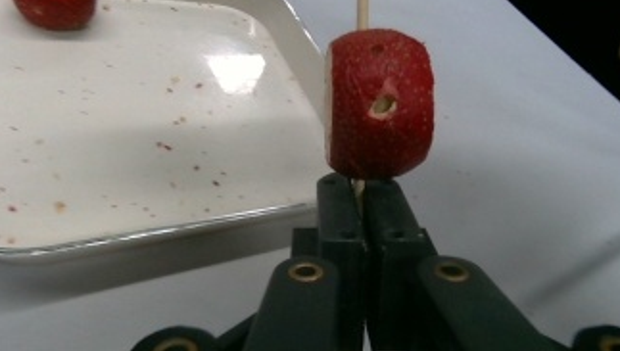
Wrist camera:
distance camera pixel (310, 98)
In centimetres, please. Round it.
20 centimetres

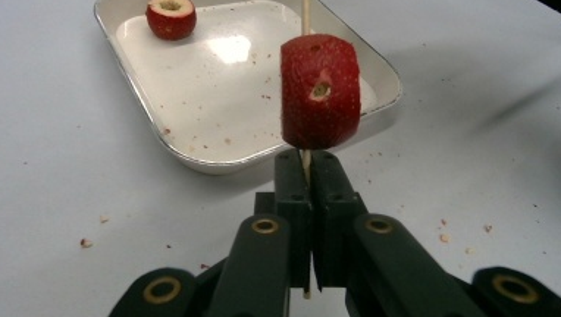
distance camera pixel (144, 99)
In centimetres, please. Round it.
16 centimetres

